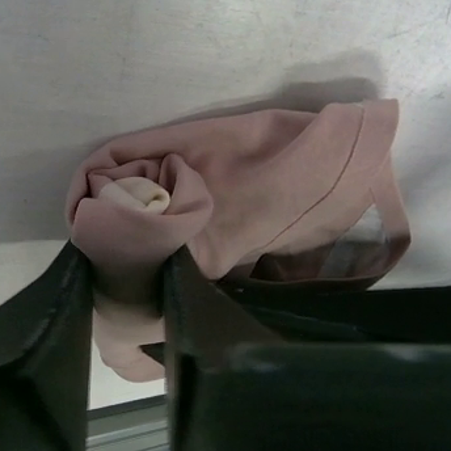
Query: Would you need to slide right to line up with the pink cloth @ column 268, row 185?
Result: yes
